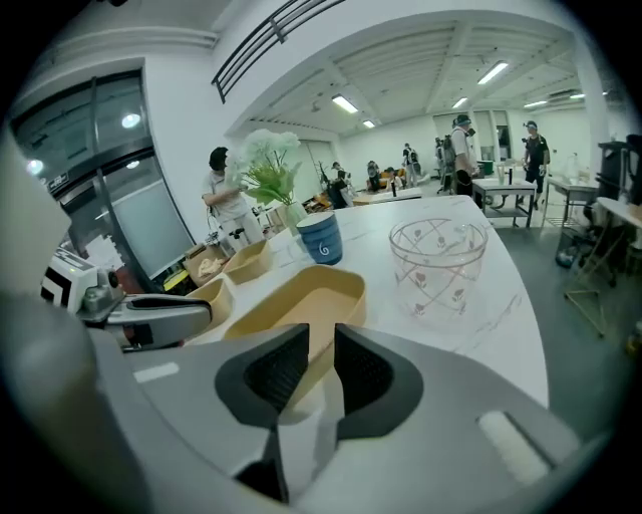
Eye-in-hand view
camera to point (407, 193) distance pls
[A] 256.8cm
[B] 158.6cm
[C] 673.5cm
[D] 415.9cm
[B] 158.6cm
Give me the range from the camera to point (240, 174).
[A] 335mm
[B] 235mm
[B] 235mm
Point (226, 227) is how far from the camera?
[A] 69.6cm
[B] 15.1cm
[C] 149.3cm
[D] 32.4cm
[C] 149.3cm
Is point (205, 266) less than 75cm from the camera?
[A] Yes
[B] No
[B] No
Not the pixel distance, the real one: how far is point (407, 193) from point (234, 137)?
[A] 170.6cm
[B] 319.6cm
[B] 319.6cm
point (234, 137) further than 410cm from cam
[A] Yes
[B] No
[B] No
